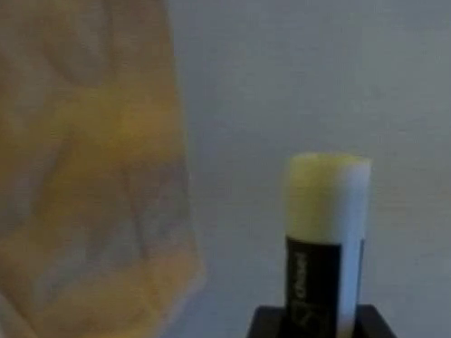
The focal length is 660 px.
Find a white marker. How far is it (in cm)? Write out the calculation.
Position in the image: (327, 178)
Opposite edges: (286, 316), (354, 320)
Size in pixels = sqrt((354 - 286)^2 + (320 - 316)^2) = 68 px
True size: about 1.6 cm
Depth = focal length * true size / size in pixels = 660 * 1.6 / 68 = 15.5 cm
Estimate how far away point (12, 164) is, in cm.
23.1
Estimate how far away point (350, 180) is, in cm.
14.6
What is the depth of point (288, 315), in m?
0.155
